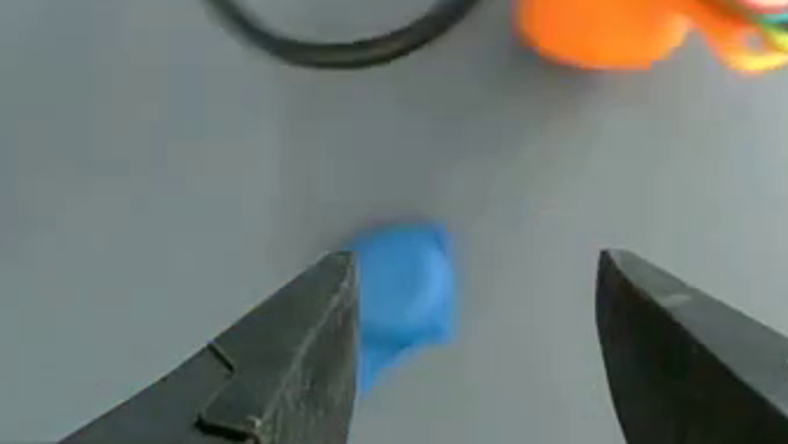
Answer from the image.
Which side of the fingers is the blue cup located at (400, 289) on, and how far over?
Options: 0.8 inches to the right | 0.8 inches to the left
0.8 inches to the left
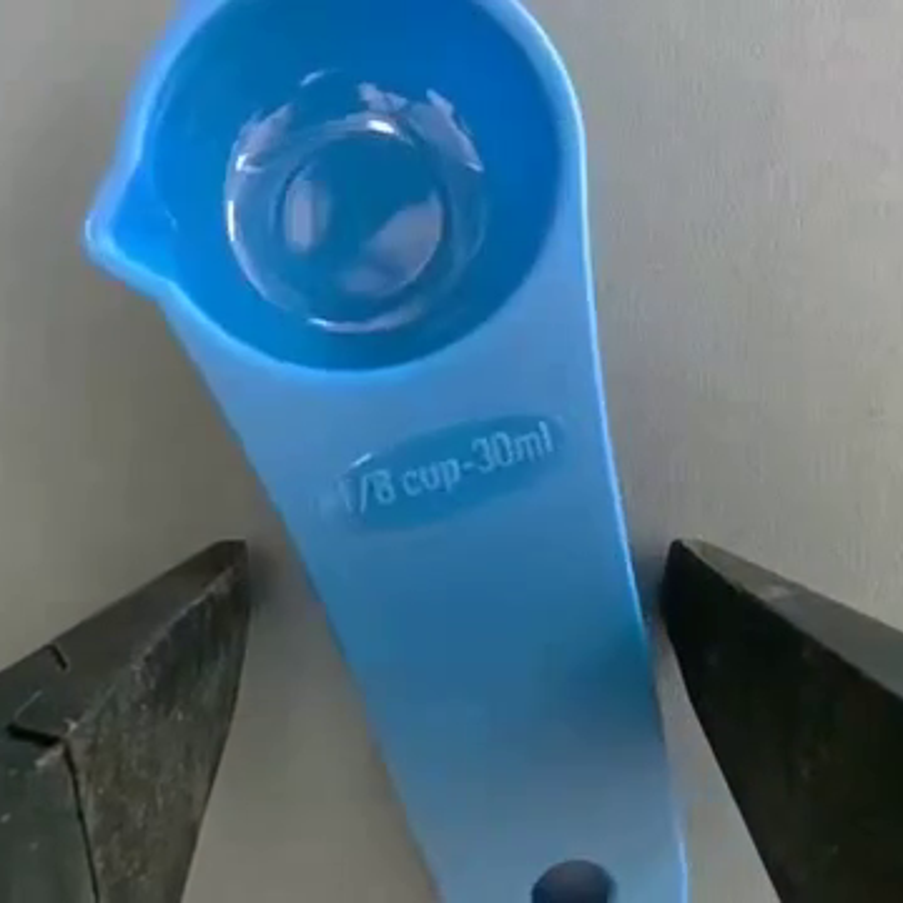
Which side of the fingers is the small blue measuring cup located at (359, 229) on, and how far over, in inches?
0.6 inches to the left
